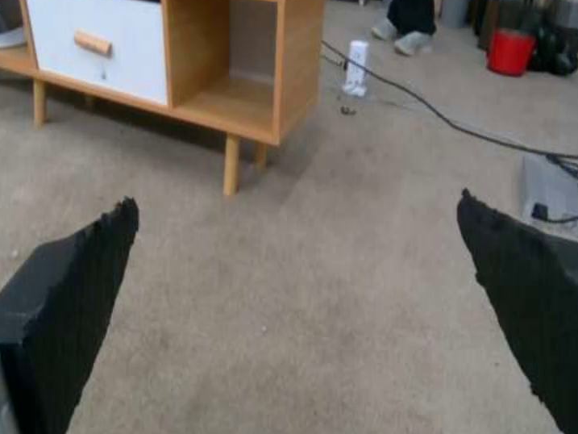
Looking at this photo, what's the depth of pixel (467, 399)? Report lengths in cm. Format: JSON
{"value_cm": 64.9}
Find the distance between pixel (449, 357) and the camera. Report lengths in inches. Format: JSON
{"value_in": 27.8}
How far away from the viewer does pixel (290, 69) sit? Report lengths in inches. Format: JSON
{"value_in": 33.9}
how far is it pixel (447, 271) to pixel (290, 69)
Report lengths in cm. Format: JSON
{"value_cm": 47.8}
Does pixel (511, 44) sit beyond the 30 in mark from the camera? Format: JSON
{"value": true}
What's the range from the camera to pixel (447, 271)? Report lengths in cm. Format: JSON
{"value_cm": 88.0}
